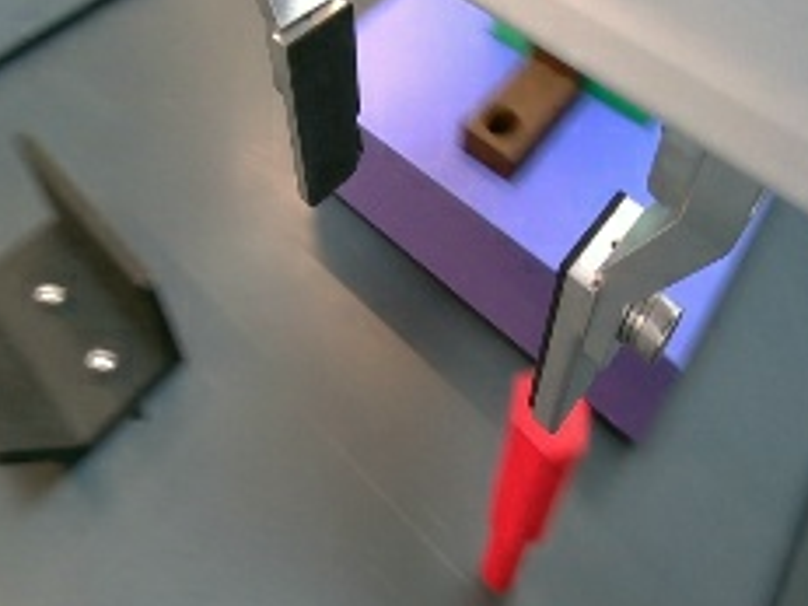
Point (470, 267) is 2.5 cm above the table.
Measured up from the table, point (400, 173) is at 4.4 cm.
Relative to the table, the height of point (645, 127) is 5.3 cm.
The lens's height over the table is 23.5 cm.
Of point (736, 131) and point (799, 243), point (736, 131) is higher.
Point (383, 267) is 0.0 cm above the table.
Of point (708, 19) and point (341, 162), point (708, 19) is higher.
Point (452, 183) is 5.4 cm above the table.
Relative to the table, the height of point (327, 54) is 14.7 cm.
